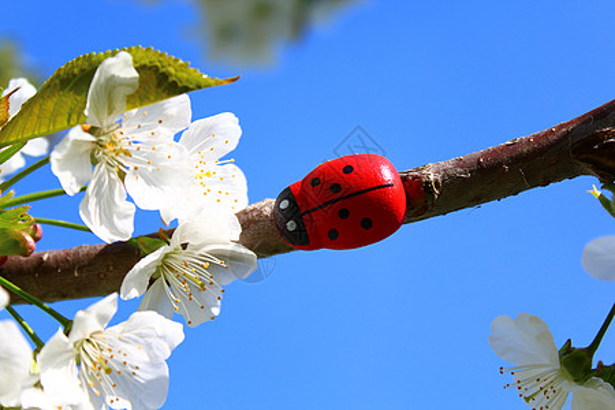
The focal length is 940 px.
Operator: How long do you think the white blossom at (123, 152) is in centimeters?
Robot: 3.2cm
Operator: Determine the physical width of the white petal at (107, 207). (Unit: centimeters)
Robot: 0.9cm
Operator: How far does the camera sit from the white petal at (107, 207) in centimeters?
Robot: 15.8cm
